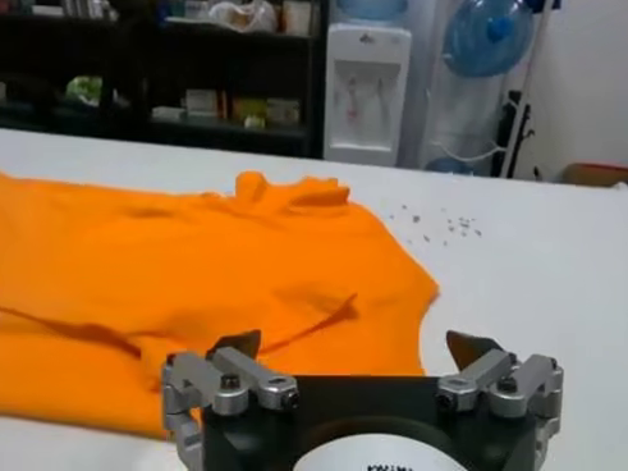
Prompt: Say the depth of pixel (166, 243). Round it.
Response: About 42 cm.

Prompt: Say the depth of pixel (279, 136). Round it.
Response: About 175 cm.

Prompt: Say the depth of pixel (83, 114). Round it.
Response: About 175 cm.

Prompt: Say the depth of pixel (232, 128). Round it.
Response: About 179 cm.

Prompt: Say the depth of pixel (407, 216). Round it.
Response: About 49 cm.

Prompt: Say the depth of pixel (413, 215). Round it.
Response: About 49 cm.

